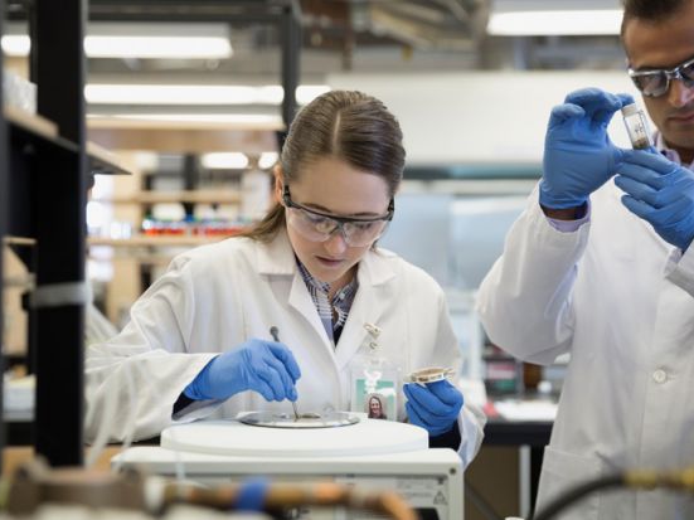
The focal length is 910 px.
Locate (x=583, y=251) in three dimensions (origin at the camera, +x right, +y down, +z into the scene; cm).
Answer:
(45, -2, 171)

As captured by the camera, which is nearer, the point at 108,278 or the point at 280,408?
the point at 280,408

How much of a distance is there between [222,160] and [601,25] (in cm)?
538

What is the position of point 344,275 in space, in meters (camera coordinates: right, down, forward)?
(-0.01, 0.03, 1.85)

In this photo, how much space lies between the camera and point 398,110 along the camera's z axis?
5617 mm

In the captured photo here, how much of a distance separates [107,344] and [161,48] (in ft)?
11.3

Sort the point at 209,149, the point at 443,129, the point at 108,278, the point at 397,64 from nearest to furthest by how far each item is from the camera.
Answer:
1. the point at 209,149
2. the point at 443,129
3. the point at 397,64
4. the point at 108,278

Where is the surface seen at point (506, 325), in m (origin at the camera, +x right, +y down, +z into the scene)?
(0.32, 0.13, 1.80)

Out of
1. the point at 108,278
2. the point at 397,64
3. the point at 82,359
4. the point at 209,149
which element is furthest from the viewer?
the point at 108,278

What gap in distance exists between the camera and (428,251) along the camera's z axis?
4557mm

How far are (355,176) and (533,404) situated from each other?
2.38 meters

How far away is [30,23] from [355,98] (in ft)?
4.52

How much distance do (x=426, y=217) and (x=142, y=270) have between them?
2.00m

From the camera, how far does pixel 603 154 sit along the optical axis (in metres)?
1.61

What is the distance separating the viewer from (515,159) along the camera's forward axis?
18.4 feet

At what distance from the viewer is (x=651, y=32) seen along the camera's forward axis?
166 centimetres

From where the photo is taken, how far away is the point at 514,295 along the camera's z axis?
1.73m

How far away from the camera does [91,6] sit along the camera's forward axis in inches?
168

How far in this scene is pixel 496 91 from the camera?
18.4ft

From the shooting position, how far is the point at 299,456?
113 cm

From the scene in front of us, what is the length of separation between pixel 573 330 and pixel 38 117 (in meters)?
1.17

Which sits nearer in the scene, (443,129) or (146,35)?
(146,35)
